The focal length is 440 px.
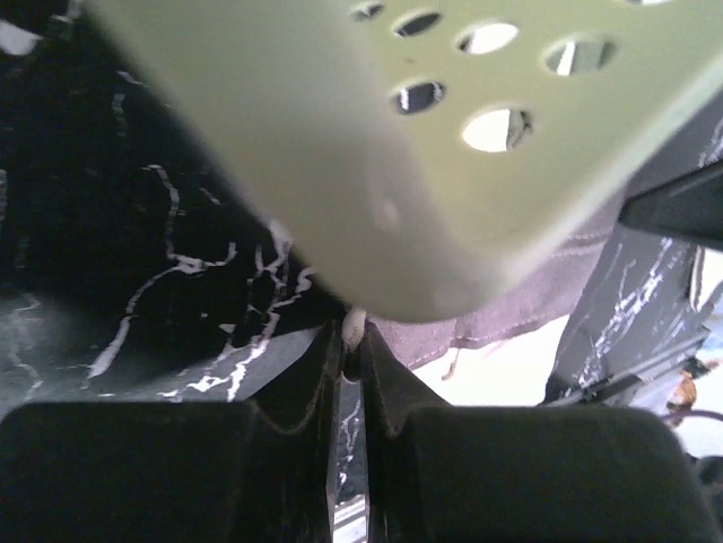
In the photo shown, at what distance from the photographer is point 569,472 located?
3.1 centimetres

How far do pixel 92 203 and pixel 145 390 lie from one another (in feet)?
0.19

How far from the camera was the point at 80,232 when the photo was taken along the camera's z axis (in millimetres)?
98

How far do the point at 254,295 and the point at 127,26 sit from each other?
75 mm

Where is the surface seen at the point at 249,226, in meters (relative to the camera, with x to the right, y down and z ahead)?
(-0.028, -0.013, 0.121)

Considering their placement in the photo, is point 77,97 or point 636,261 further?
point 636,261

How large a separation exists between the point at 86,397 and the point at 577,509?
0.13 m

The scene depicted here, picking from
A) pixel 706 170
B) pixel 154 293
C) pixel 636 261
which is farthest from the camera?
pixel 636 261

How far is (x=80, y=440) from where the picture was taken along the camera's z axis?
0.107ft

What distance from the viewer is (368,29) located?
11.0 cm

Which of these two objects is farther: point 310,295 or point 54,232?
point 310,295

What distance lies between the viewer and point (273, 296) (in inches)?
5.44

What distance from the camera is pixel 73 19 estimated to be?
80 millimetres

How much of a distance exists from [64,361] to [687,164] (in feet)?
1.09

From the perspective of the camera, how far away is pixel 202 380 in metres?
0.14

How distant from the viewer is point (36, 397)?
0.11 m

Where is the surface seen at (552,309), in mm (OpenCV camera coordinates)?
(115, 19, 254)
